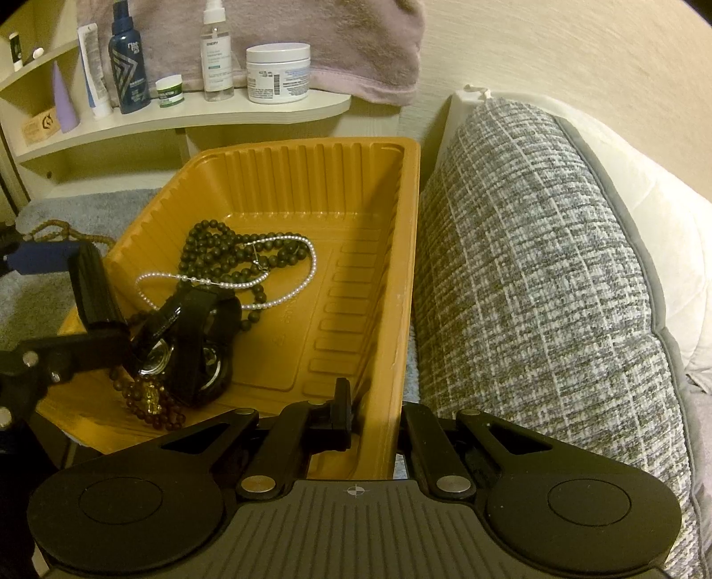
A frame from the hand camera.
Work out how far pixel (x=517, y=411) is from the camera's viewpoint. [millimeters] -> 144
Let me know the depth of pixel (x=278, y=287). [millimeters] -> 234
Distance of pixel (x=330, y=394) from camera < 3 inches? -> no
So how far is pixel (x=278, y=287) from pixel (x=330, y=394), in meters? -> 0.092
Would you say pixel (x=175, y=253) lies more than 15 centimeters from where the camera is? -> yes
